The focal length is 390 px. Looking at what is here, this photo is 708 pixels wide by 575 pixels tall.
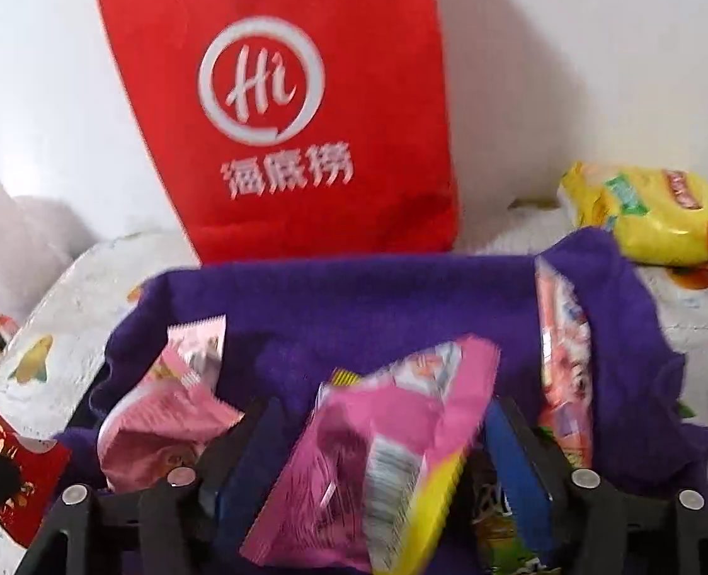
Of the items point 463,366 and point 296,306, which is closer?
point 463,366

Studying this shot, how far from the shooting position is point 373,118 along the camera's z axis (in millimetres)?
222

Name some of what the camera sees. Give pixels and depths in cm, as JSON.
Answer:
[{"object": "yellow bag", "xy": [647, 213], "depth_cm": 22.0}, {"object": "pink packet", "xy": [376, 458], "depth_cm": 11.1}, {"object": "long pink-and-red snack", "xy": [565, 364], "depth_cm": 16.0}, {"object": "pink wrapper", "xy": [162, 421], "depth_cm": 14.9}]

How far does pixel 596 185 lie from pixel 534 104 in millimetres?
99

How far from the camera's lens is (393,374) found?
0.445 ft

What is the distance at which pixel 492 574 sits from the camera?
105mm

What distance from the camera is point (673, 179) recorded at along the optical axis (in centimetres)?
23.9

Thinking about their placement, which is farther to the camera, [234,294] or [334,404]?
[234,294]

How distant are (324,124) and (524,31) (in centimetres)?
19.9

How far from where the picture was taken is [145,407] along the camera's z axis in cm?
15.3

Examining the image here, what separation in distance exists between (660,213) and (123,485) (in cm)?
37.3

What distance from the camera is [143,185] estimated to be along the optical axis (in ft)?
1.380

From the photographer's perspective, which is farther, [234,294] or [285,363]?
[234,294]

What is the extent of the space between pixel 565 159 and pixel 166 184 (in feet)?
1.177

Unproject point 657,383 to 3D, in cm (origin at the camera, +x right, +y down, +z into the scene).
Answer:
(13.3, 4.2, 12.8)

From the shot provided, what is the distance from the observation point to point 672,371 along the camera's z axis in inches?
5.14

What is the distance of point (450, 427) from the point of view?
11.3 centimetres

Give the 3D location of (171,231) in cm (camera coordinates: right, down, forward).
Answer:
(-22.8, -7.0, 44.2)
